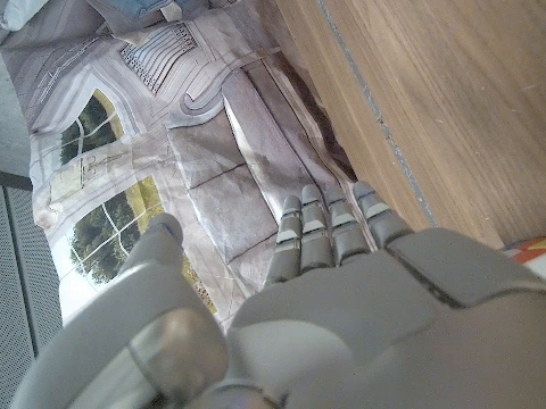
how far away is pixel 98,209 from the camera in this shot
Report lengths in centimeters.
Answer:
62.3
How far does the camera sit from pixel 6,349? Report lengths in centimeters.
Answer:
110.6
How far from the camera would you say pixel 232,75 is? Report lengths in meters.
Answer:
0.629
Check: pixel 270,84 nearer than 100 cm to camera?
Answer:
Yes.
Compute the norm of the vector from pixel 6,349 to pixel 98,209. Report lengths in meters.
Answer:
0.978
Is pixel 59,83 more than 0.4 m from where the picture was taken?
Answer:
Yes.
